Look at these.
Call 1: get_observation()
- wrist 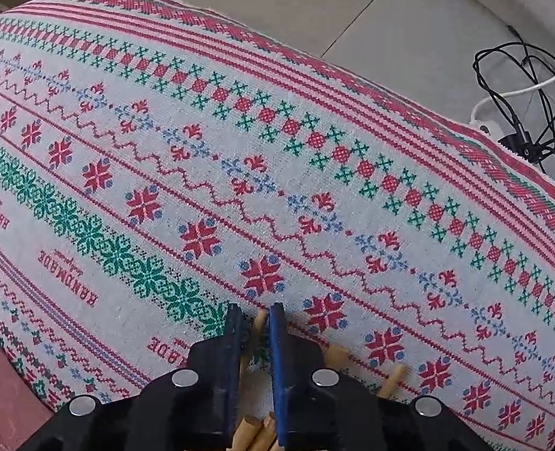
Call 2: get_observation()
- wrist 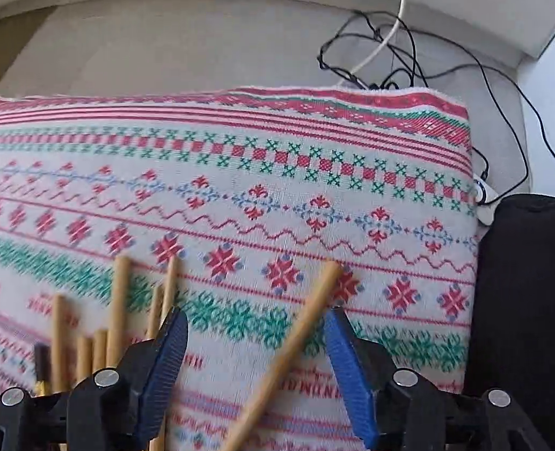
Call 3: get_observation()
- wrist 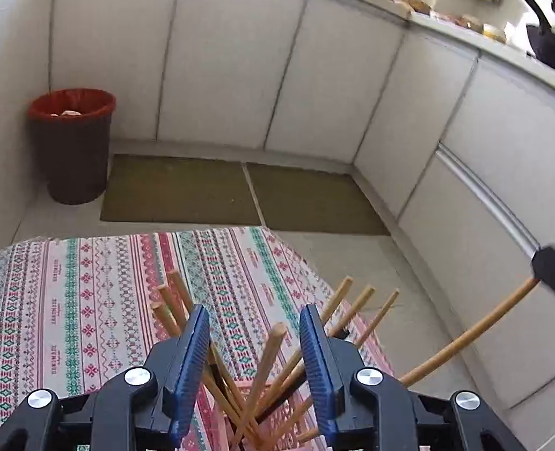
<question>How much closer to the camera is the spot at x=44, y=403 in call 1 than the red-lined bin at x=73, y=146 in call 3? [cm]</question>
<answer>62.2 cm</answer>
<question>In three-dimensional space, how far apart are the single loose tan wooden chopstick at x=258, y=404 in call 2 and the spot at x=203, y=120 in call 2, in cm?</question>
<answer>14.5 cm</answer>
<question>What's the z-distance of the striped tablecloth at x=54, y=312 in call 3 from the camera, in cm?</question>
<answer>35.2 cm</answer>
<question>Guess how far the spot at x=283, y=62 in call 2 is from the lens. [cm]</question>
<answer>50.8 cm</answer>
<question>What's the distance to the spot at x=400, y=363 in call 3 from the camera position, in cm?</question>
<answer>75.4 cm</answer>
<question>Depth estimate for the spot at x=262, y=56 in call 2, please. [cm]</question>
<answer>51.4 cm</answer>
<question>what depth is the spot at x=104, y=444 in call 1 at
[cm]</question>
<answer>5.8 cm</answer>
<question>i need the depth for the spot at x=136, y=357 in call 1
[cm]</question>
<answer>12.4 cm</answer>
